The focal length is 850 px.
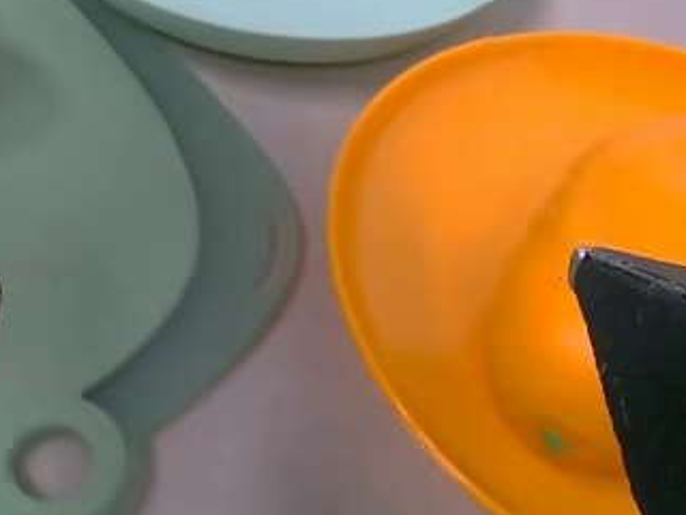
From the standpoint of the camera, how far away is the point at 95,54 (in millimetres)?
267

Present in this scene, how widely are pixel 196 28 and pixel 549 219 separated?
0.399 ft

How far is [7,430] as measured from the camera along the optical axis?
18.4 centimetres

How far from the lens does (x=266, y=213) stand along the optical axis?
243mm

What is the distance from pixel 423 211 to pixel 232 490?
0.10 metres

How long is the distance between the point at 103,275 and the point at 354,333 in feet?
0.22

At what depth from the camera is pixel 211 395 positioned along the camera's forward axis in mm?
203

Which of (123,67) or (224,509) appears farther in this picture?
(123,67)

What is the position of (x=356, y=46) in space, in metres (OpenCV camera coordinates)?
(0.004, -0.066, 0.269)

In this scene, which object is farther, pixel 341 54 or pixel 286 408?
pixel 341 54

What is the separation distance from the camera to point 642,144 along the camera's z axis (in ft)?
0.75

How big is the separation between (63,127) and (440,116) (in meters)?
0.12

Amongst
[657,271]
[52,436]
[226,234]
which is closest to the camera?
[657,271]

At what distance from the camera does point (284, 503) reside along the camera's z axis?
0.19 m

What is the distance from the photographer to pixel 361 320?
211 millimetres

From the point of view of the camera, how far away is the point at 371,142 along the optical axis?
0.823 ft

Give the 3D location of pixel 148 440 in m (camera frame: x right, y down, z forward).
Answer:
(-0.045, 0.042, 0.192)

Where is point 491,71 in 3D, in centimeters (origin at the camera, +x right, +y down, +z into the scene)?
(4.8, -6.1, 28.5)

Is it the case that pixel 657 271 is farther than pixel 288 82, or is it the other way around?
pixel 288 82

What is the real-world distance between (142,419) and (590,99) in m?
0.18

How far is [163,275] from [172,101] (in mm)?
68

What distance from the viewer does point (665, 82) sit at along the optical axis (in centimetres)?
30.4

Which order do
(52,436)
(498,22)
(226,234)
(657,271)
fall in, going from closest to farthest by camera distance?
(657,271) → (52,436) → (226,234) → (498,22)
